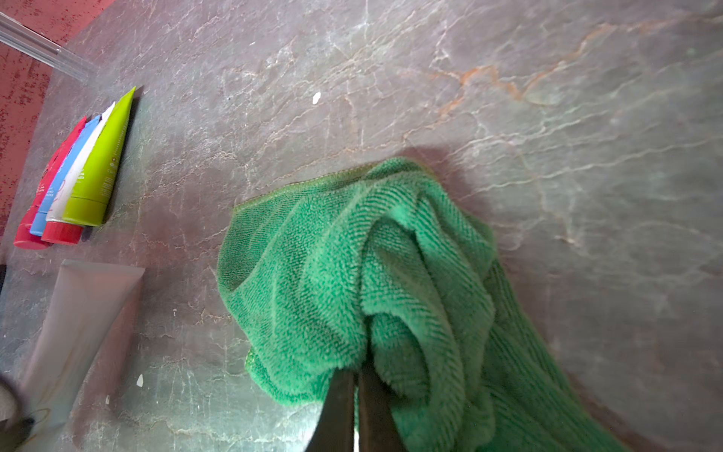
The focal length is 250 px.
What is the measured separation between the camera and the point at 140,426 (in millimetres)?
187

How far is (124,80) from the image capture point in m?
0.326

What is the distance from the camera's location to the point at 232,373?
0.518 feet

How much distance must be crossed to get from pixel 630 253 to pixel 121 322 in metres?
0.343

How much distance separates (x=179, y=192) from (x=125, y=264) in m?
0.091

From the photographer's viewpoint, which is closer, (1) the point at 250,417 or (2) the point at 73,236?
(1) the point at 250,417

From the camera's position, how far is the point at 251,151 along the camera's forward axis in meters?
0.189

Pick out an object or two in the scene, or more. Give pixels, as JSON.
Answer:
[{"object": "green terry cloth", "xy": [332, 274]}]

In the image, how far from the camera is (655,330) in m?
0.083

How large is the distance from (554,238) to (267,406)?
16.2 centimetres

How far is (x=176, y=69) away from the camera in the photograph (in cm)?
26.7

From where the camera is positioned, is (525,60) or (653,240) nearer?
(653,240)

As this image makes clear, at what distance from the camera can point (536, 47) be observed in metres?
0.114

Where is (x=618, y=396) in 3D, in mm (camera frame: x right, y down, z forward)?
(87, 54, 84)

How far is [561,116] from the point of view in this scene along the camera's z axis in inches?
4.14

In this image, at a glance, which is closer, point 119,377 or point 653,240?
point 653,240

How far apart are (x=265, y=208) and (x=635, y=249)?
16.4 cm

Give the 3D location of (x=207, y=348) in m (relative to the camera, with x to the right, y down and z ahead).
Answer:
(-0.101, 0.080, 0.172)
